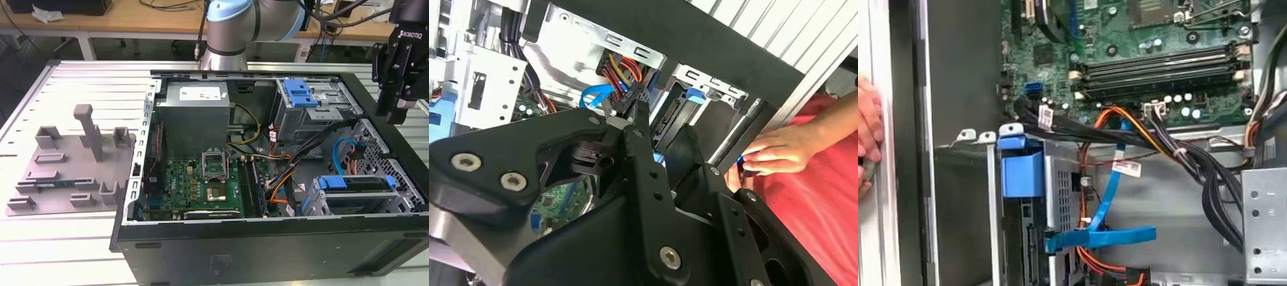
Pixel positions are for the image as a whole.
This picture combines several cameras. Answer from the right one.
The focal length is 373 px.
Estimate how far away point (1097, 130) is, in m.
0.306
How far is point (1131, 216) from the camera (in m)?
0.378
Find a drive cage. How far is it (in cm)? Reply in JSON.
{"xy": [992, 235], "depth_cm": 25.3}
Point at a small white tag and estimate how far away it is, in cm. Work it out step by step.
Location: (1044, 113)
Edges: (1044, 129), (1046, 104)
Size in the image = sqrt((1046 - 1044)^2 + (129 - 104)^2) = 25 px
Actual size ≈ 2.2 cm
Depth = focal length * actual size / size in the image = 373 * 2.2 / 25 = 32.8 cm
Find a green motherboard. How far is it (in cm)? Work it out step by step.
Location: (1159, 19)
Edges: (1002, 45), (1250, 45)
Size in the image = 1250 - 1002 = 248 px
Actual size ≈ 24.2 cm
Depth = focal length * actual size / size in the image = 373 * 24.2 / 248 = 36.4 cm
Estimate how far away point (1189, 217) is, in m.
0.361
